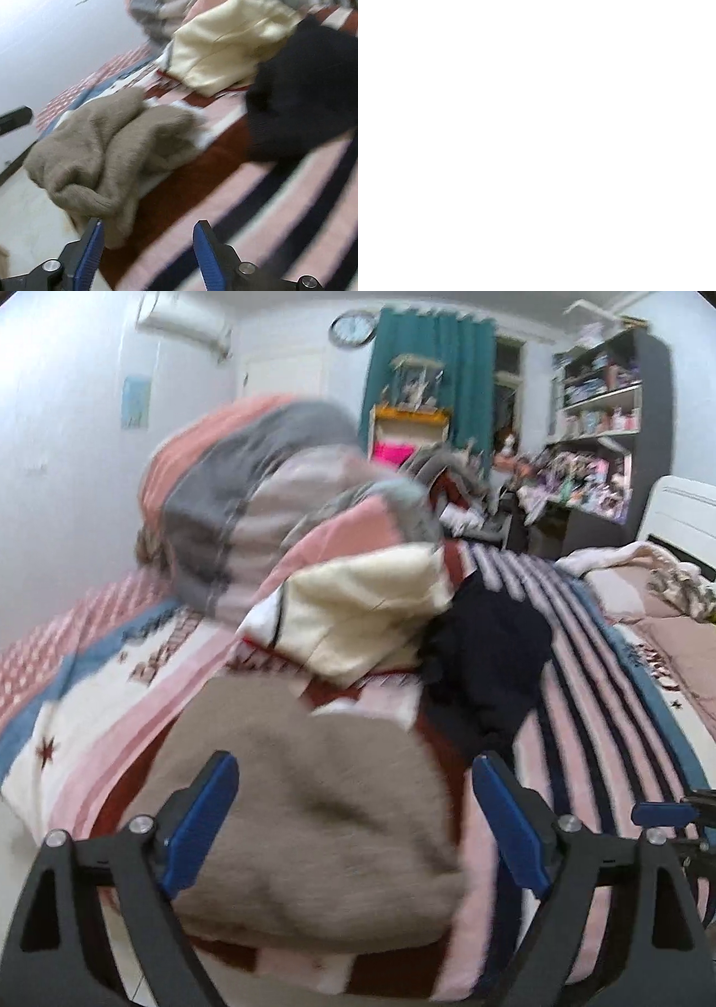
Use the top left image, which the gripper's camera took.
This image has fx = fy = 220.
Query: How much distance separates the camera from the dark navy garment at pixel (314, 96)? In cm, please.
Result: 28.1 cm
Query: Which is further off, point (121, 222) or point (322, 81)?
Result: point (322, 81)
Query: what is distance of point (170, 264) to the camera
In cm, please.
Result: 22.3 cm
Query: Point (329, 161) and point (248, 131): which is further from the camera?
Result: point (248, 131)
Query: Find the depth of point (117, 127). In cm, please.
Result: 29.1 cm
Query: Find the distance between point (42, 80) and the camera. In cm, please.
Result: 166.7 cm
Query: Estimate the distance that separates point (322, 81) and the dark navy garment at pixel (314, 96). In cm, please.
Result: 2.7 cm
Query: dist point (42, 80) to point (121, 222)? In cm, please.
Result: 196.0 cm
